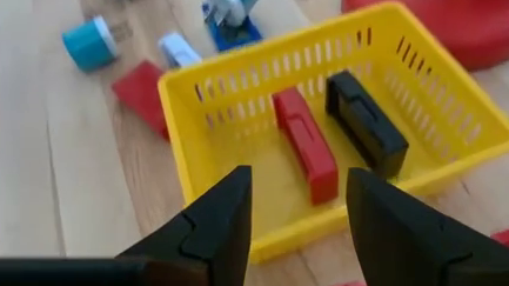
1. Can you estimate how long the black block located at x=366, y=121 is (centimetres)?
6.7
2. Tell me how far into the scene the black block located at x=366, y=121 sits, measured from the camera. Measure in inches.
8.3
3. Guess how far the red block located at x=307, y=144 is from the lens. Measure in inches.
8.1
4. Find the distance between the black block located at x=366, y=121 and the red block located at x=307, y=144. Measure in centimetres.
3.6
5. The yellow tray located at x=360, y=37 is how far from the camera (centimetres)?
24.1
